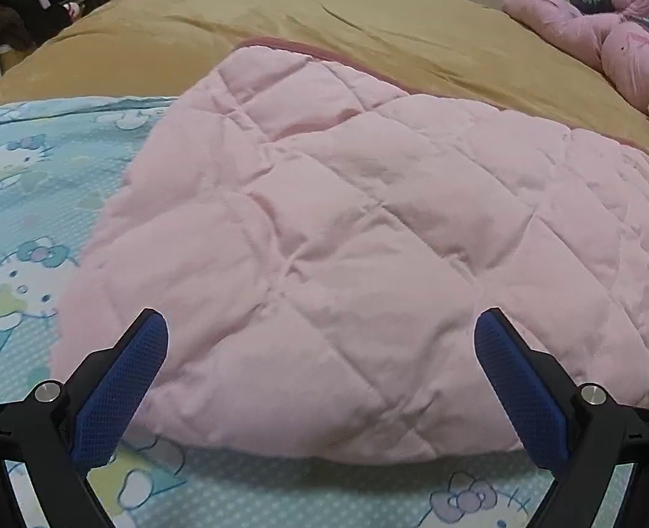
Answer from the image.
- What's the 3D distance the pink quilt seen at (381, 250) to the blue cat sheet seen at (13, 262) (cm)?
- approximately 27.7 centimetres
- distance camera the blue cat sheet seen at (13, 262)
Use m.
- approximately 0.225 metres
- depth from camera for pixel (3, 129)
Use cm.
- approximately 31.0 centimetres
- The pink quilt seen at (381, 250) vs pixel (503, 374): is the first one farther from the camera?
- yes
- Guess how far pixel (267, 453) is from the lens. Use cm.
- approximately 15.8 centimetres
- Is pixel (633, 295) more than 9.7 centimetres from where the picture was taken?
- yes
